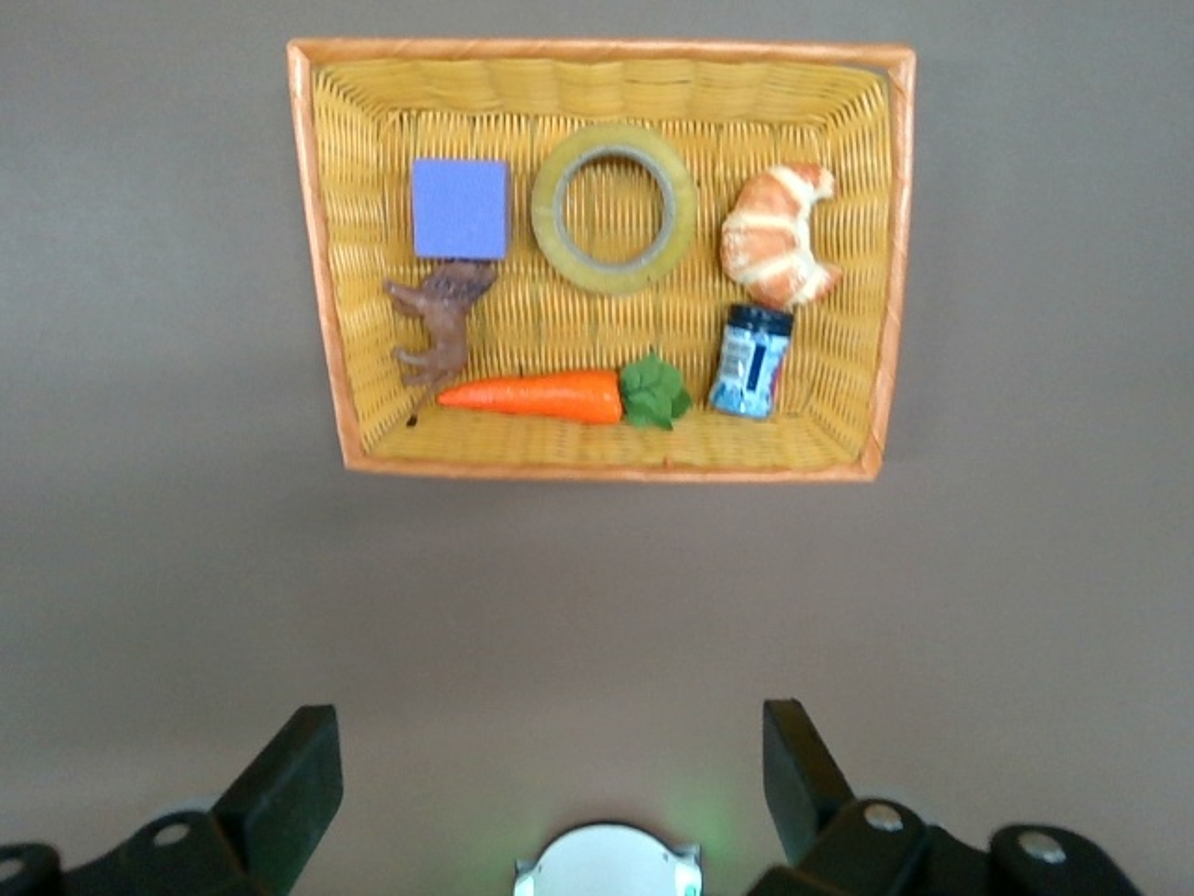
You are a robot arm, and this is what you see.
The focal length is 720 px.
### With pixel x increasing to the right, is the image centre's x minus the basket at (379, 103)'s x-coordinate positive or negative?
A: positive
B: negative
A

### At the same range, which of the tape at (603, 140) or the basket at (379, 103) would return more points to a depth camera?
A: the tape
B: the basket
B

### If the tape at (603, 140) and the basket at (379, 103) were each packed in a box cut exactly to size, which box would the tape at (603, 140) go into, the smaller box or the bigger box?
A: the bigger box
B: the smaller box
B

